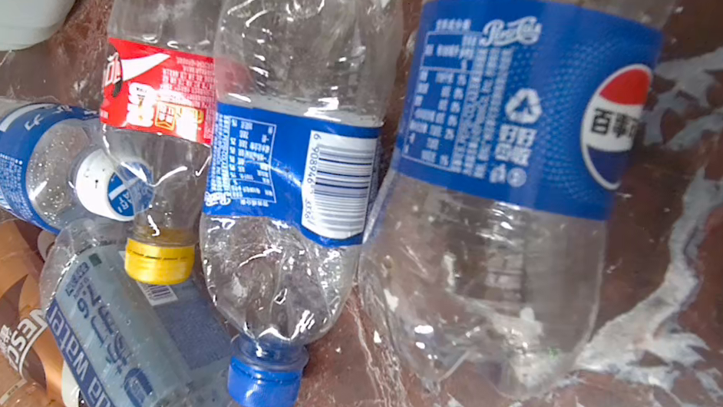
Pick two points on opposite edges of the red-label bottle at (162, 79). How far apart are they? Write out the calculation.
Actual size ~ 3.1 cm
Edges: (152, 133), (168, 49)
Apparent size = sqrt((168 - 152)**2 + (133 - 49)**2) = 86 px
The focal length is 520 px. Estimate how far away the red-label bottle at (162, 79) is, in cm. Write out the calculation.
Distance = focal length * actual size / apparent size = 520 * 3.1 / 86 = 18.7 cm
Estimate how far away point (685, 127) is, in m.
0.142
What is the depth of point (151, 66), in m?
0.195
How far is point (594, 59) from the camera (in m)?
0.112
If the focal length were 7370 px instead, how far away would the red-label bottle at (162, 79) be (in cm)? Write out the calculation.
Distance = focal length * actual size / apparent size = 7370 * 3.1 / 86 = 265.7 cm
